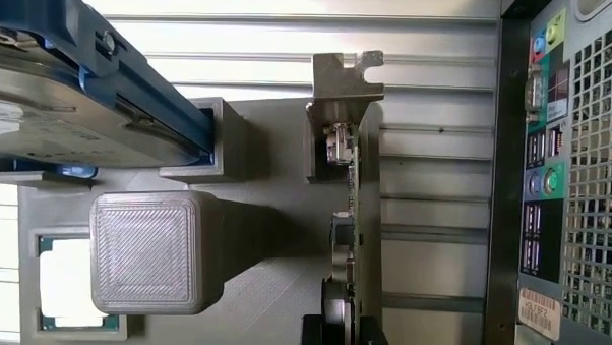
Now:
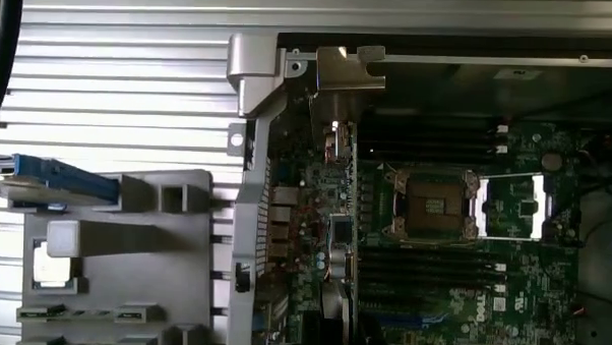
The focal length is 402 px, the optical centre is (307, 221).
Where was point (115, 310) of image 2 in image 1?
out of view
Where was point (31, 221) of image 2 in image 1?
[30, 199]
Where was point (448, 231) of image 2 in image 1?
out of view
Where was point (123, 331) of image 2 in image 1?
out of view
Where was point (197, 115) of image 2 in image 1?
out of view
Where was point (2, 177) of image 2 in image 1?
out of view
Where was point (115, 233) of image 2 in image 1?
[240, 227]
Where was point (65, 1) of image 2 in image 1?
out of view
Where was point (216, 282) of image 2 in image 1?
[392, 313]
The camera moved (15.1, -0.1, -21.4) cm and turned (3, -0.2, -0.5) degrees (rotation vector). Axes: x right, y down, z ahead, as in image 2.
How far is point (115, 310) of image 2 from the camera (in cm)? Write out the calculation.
Match in image 1: out of view, so can't triangulate
Depth by eye ≈ 42.4 cm
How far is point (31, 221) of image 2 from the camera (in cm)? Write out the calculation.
Match in image 1: (30, 199)
Lens distortion: small
Without the rotation = (30, 199) rotated by (-3, 0.2, 0.5) degrees = (33, 218)
Parallax in y = 218 - 221 = -3 px, too small to triangulate
Depth by eye ≈ 45.6 cm
